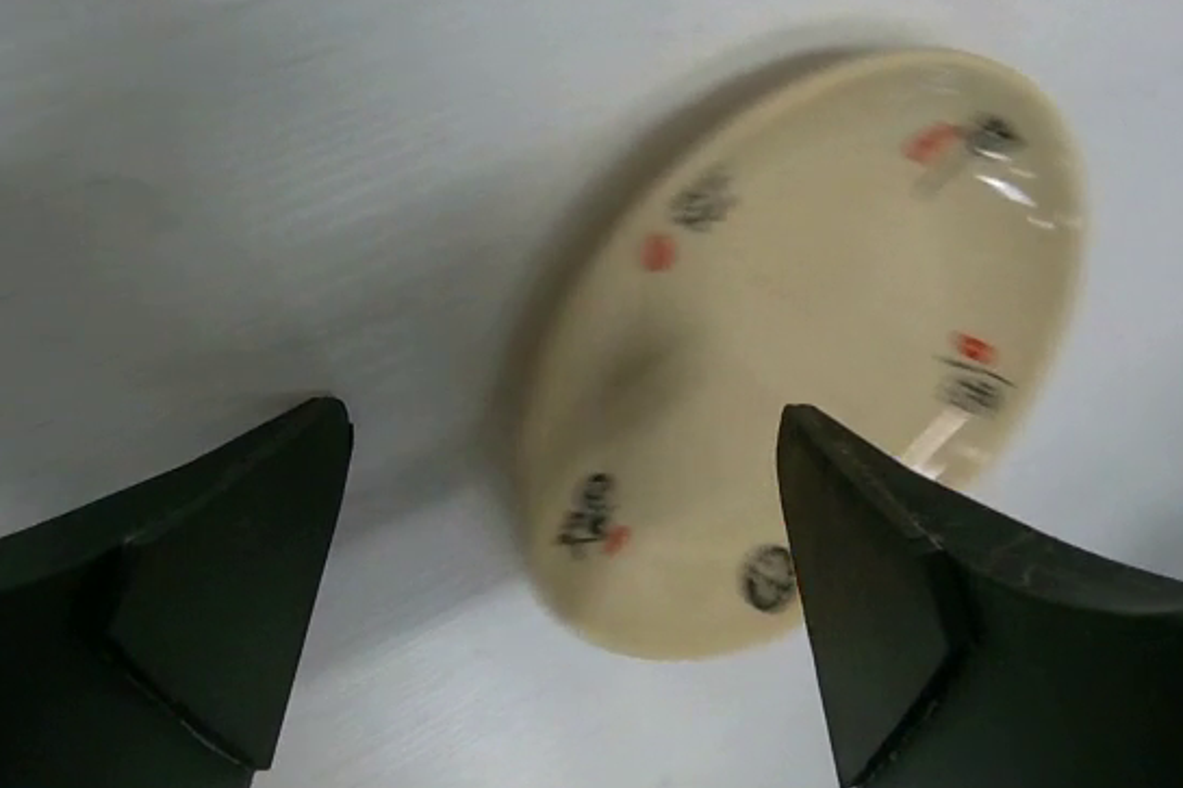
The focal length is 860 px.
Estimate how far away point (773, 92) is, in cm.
15.4
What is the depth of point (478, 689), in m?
0.204
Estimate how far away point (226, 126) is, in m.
0.119
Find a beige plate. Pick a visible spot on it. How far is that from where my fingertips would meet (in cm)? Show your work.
Where the fingertips would meet: at (558, 421), depth ≈ 14.9 cm
Beige plate: at (858, 252), depth ≈ 19.3 cm
Forward = object depth - fingertip depth = 19.3 - 14.9 = 4.4 cm
Right of the fingertips ≈ 6.6 cm
Down from the fingertips ≈ -3.3 cm
Distance = √(forward² + right² + down²) = √(4.4² + 6.6² + (-3.3)²) = 8.6 cm
